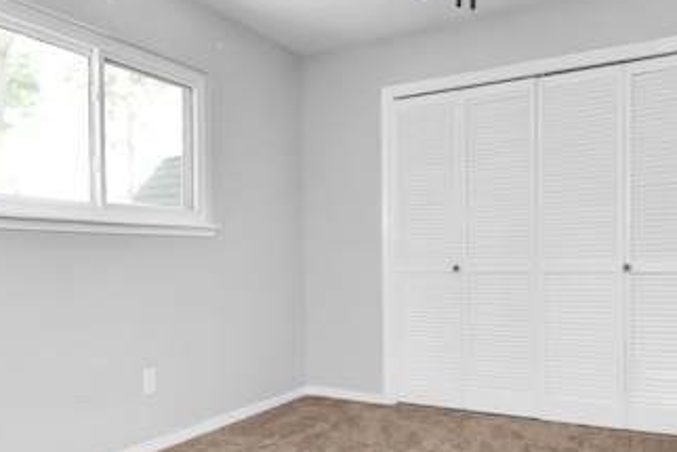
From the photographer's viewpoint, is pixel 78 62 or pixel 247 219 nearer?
pixel 78 62

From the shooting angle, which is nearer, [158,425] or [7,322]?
[7,322]

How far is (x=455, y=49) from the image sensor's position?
13.9 feet

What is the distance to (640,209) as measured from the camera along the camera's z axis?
3.76 m

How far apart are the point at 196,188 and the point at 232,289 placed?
2.11ft

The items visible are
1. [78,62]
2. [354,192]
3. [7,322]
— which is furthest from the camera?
[354,192]

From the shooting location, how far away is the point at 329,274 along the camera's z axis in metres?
4.52

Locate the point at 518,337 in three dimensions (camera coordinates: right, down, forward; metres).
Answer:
(1.02, 0.66, 4.02)

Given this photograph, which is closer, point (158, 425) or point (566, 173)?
point (158, 425)

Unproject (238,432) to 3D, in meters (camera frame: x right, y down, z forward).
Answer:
(-0.56, 1.13, 3.52)

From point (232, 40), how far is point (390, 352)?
2193 mm

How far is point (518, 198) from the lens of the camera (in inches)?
160

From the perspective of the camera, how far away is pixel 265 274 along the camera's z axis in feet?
13.7

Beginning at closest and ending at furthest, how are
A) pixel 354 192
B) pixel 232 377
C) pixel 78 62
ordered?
pixel 78 62 → pixel 232 377 → pixel 354 192

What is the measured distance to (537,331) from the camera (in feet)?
13.0

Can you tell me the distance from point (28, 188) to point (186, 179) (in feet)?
3.60

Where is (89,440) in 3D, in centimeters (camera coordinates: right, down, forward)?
(-111, 95, 276)

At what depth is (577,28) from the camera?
12.9 feet

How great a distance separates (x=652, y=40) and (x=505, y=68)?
73 centimetres

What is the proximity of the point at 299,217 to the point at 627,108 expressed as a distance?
2033 millimetres

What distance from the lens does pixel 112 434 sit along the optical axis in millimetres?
2886

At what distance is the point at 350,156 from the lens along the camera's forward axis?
4.49 meters

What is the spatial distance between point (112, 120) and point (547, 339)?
8.82ft
